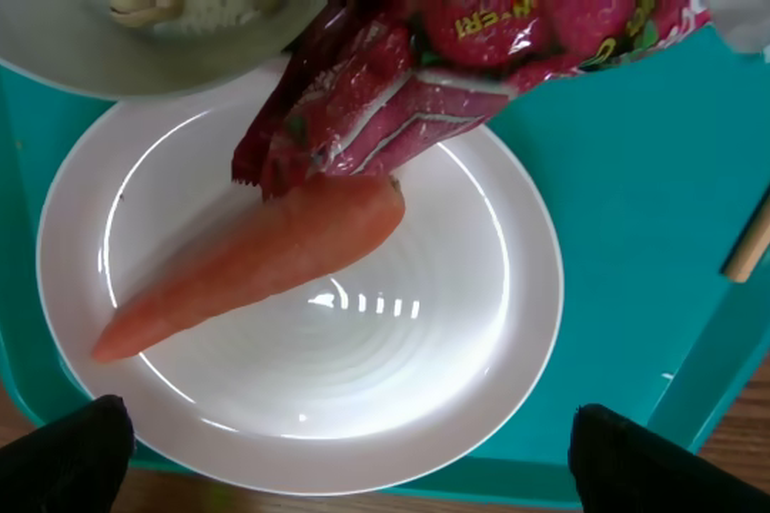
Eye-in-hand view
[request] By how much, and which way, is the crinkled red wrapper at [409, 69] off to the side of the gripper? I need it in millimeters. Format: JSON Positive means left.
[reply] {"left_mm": -13}
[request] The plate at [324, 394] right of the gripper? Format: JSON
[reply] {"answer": false}
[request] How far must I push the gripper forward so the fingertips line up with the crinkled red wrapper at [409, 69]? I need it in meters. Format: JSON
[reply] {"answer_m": 0.035}
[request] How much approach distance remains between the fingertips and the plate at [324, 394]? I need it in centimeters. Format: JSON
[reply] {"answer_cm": 8.8}
